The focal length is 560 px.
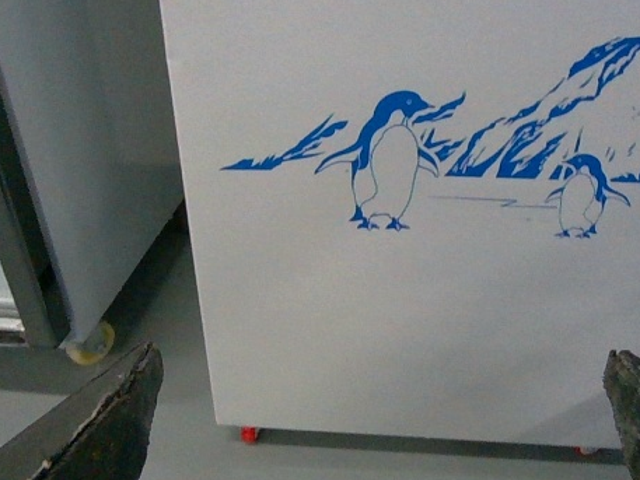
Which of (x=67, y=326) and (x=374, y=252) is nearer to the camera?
(x=374, y=252)

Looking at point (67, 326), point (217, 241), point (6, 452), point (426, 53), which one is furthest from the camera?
point (67, 326)

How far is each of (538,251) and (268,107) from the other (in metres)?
0.267

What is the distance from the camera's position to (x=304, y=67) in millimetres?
436

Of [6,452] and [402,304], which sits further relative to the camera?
[402,304]

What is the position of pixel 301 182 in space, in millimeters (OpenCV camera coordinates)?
(-15, -49, 482)

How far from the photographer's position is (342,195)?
48.4 cm

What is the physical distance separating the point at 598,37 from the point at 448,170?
146 mm

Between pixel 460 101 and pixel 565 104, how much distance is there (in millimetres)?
81

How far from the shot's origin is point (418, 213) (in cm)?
48.5

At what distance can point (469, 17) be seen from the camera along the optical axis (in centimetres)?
40.7

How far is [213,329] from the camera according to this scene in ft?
1.867

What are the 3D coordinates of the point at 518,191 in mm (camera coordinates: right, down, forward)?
(168, -41, 468)

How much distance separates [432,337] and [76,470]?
499mm

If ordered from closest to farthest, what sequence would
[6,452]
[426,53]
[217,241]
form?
[6,452] < [426,53] < [217,241]

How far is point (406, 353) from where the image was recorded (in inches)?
22.05

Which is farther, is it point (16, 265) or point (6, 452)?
point (16, 265)

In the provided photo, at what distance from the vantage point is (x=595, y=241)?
485mm

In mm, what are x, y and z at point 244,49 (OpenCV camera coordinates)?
(-58, -147, 434)

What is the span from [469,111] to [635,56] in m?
0.125

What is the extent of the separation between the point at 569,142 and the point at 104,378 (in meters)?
0.441

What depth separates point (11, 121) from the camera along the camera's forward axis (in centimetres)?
56.2

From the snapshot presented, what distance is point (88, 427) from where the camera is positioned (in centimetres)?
7.6
